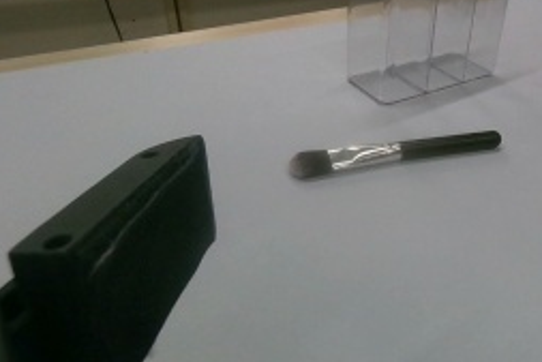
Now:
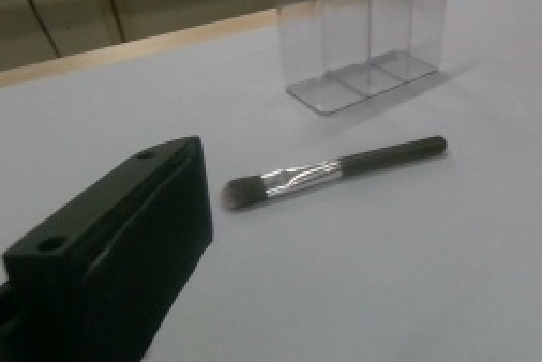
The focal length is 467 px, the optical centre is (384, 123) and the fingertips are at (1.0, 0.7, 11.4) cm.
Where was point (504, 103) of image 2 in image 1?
out of view
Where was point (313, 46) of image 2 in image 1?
[378, 41]
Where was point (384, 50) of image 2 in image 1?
[443, 52]
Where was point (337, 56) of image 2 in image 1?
[400, 53]
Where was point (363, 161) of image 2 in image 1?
[421, 147]
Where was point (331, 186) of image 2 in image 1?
[390, 167]
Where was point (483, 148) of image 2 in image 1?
[535, 147]
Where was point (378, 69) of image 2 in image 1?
[435, 69]
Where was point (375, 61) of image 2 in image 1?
[434, 61]
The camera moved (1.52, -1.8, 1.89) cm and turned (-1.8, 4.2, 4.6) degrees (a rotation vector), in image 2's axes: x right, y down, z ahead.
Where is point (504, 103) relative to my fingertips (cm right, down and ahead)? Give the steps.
In image 1: out of view, so can't triangulate
Depth: about 36.6 cm
Right of the camera = (x - centre x) * depth / focal length = (504 - 384) * 36.6 / 467 = 9.4 cm
Down from the camera = (y - centre y) * depth / focal length = (103 - 123) * 36.6 / 467 = -1.6 cm
Offset = (right, down, depth) - fingertips = (9.4, -1.6, 36.6) - (1.0, 0.7, 11.4) = (8.4, -2.3, 25.2) cm
Would closing now pinch that exact spot? no
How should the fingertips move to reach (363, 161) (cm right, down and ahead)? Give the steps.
In image 1: (421, 147)
Lens distortion: small
Without the rotation = (421, 147) rotated by (1.8, -4.2, -4.6) degrees = (388, 131)
Disparity in y = 131 - 161 = -30 px
Pixels from centre = 131 - 123 = 8 px
Depth = (focal length * move down - pixels from centre * move ahead) / disparity = (467 * (-1.8) - 8 * 1.89) / (-30) = (-840.6 - 15.12) / (-30) = -855.72 / (-30) = 28.5 cm
Right of the camera = (x - centre x) * depth / focal length = (363 - 384) * 28.5 / 467 = -1.3 cm
Down from the camera = (y - centre y) * depth / focal length = (161 - 123) * 28.5 / 467 = 2.3 cm
Offset = (right, down, depth) - fingertips = (-1.3, 2.3, 28.5) - (1.0, 0.7, 11.4) = (-2.3, 1.6, 17.1) cm
Would closing now pinch that exact spot? no
